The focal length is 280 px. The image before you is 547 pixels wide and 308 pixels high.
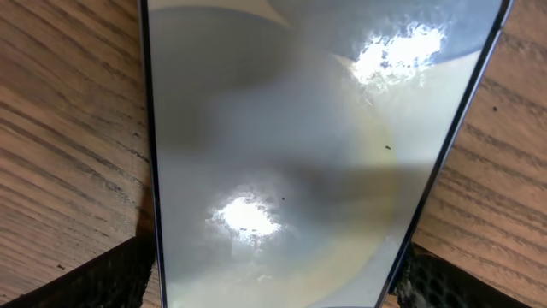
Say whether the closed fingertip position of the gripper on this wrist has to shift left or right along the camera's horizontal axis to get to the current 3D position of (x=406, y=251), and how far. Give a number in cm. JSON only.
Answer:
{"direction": "right", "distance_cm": 4.4}

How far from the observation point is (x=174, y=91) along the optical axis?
0.072 meters

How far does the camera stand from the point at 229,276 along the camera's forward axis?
0.097m

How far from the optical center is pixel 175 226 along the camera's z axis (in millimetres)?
89

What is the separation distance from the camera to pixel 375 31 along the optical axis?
64 mm

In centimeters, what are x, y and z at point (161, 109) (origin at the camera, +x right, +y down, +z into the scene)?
(-3.0, -1.2, 7.4)

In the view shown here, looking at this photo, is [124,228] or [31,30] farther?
[124,228]

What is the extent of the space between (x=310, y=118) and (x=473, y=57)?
0.042 metres

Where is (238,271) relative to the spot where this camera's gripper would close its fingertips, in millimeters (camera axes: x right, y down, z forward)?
(-11, 7, 1)

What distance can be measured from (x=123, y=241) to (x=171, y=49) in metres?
0.068

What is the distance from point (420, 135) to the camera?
75mm

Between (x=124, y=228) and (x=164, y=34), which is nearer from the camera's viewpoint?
(x=164, y=34)

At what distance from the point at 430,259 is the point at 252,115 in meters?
0.064

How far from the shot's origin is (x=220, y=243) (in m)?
0.091

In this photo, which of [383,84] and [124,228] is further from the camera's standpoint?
[124,228]

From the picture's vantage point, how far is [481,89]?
71mm

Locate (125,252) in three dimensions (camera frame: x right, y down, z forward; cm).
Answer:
(-4.4, 2.9, 8.2)

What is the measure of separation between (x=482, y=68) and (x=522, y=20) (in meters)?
0.013

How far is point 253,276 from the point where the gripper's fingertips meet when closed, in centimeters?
1.1

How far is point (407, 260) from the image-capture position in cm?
8.9

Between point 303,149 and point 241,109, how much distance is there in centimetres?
2.0

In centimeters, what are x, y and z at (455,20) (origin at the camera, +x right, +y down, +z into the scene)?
(4.2, -3.1, 6.4)

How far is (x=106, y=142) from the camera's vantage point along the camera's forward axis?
0.079 m

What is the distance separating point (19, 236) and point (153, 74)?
78 mm
